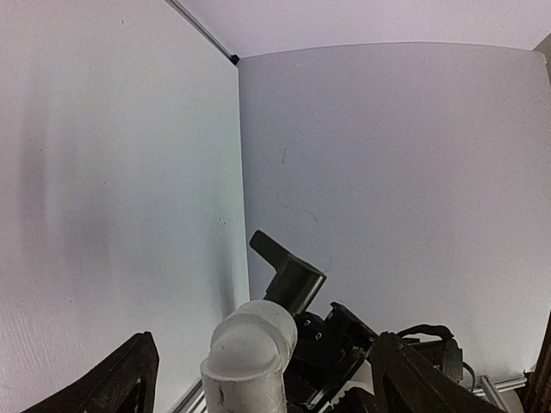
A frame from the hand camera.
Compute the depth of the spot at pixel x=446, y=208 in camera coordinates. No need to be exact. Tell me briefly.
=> Roughly 67 cm.
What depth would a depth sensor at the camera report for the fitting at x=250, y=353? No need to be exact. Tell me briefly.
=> 10 cm.
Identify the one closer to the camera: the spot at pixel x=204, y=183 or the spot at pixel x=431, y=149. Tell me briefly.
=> The spot at pixel x=204, y=183 is nearer.
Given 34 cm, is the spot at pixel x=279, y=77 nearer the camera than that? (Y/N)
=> N
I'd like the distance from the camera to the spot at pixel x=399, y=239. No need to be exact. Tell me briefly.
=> Its depth is about 71 cm.
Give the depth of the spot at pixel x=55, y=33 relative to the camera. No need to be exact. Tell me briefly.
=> Somewhere near 22 cm.
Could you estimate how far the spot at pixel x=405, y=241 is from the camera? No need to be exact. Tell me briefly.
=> 70 cm.
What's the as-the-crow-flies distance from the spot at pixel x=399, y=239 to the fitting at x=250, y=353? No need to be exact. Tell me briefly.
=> Estimated: 70 cm.
